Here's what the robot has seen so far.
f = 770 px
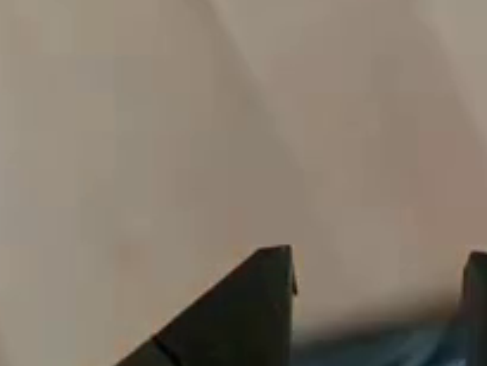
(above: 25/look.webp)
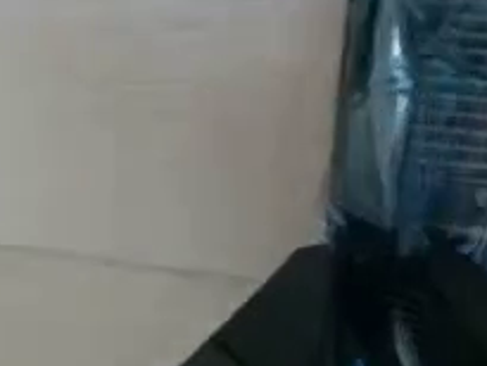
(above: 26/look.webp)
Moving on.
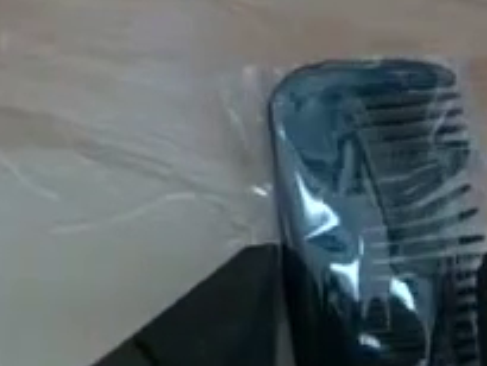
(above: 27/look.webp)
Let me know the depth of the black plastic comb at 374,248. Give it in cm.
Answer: The black plastic comb at 374,248 appears at a camera distance of 9.7 centimeters.
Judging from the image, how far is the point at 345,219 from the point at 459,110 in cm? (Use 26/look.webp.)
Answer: The segment joining the point at 345,219 and the point at 459,110 has a length of 2.0 centimeters.
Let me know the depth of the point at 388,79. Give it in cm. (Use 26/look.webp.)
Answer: From the lens, the point at 388,79 is about 9.4 centimeters away.
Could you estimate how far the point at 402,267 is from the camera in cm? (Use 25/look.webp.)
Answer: Relative to the camera, the point at 402,267 sits at a depth of 18.5 centimeters.
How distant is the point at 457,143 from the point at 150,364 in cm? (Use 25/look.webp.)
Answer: A straight line from the point at 150,364 to the point at 457,143 would be 12.2 centimeters long.
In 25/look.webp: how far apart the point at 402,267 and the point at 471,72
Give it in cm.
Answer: Measured point to point, the point at 402,267 and the point at 471,72 are 4.9 centimeters apart.
